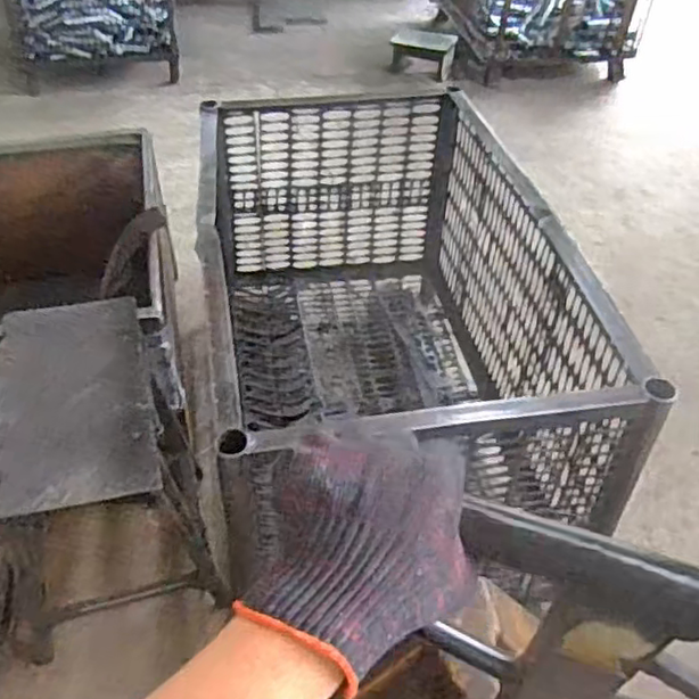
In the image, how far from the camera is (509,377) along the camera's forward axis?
5.677 feet

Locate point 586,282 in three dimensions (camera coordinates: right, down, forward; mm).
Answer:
(417, -120, 1303)

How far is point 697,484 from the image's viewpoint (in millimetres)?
1746

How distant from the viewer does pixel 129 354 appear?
1198mm

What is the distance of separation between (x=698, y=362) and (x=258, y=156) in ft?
4.248

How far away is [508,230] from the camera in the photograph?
1660mm

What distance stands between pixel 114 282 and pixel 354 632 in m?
1.249

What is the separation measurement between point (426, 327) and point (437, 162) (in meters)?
0.450

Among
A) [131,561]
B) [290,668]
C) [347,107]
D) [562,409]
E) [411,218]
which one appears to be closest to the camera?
[290,668]

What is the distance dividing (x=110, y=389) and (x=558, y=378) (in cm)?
86.8

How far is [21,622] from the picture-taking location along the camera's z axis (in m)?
1.367

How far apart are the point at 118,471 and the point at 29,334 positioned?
0.313 meters

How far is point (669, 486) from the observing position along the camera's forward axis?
175.9 cm

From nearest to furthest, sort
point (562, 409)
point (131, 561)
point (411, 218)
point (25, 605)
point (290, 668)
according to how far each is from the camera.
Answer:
1. point (290, 668)
2. point (562, 409)
3. point (25, 605)
4. point (131, 561)
5. point (411, 218)

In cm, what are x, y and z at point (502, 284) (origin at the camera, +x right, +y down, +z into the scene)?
(36.0, -15.8, 173.5)

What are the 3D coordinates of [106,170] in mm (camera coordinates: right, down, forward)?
(-731, -540, 2110)

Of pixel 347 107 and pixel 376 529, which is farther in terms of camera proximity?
pixel 347 107

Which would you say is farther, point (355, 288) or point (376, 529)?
point (355, 288)

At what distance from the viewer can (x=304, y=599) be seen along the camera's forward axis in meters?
0.347

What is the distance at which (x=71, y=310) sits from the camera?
1258 mm

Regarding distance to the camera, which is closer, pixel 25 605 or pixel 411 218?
pixel 25 605

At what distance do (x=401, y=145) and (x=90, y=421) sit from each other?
1.156 meters

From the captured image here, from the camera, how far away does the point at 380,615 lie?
35.0 centimetres
